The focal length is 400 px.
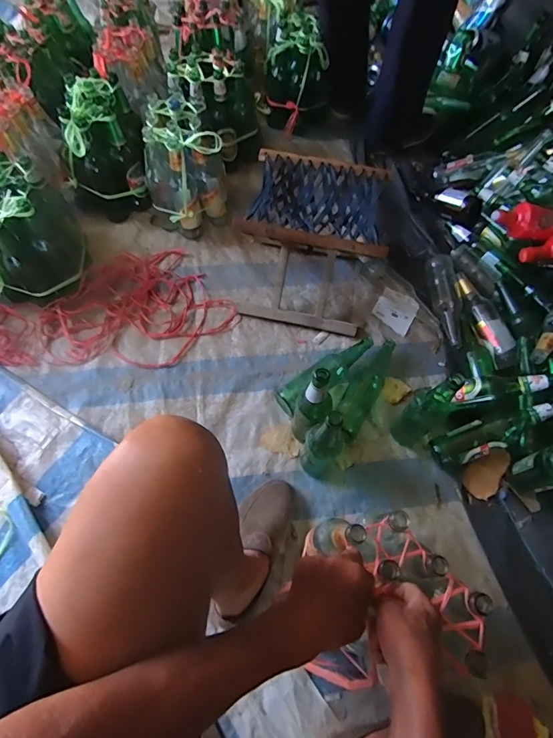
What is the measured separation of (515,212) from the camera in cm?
100.5

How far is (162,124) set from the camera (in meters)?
1.063

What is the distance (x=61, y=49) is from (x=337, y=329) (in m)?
1.377

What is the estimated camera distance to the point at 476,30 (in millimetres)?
1540

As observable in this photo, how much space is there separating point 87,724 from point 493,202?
1398 millimetres

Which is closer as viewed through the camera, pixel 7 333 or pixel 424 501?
pixel 424 501

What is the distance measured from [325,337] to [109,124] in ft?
2.594

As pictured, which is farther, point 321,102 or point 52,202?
point 321,102

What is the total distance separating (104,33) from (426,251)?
1177 mm

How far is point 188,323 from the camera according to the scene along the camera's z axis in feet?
3.395

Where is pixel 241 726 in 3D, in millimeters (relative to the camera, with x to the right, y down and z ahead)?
(-58, 587, 665)

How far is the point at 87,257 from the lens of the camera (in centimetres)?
113.2

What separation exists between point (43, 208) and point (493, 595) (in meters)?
1.263

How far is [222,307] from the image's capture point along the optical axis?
3.488 feet

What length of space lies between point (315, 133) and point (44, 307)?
120.9 cm

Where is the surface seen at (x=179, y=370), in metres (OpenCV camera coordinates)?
(-0.234, 0.004, 0.973)

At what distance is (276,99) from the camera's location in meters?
1.425

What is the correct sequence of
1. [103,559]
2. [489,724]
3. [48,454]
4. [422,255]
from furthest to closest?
[422,255]
[48,454]
[489,724]
[103,559]

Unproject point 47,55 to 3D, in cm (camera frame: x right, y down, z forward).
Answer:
(-73.6, -100.7, 130.0)

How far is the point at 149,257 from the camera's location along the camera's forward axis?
3.751ft

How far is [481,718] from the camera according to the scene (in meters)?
0.674

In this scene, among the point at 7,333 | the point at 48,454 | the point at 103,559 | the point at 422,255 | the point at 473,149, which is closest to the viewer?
the point at 103,559
